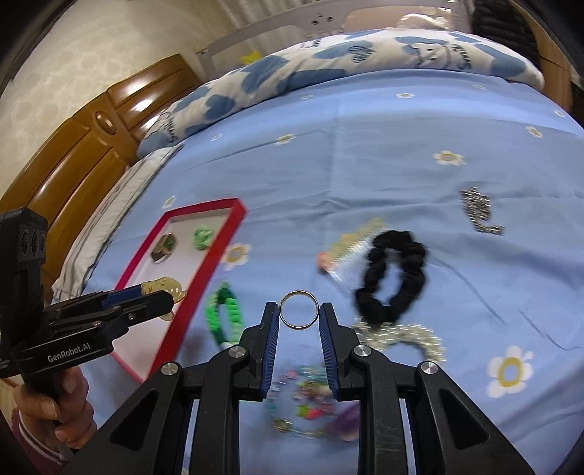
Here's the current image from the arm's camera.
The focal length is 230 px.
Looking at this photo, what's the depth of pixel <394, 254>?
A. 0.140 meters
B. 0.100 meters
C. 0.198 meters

C

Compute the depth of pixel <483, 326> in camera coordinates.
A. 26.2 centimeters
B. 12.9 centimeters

B

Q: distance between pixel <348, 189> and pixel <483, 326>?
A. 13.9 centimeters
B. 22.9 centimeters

B

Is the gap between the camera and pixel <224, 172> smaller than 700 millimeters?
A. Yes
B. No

A

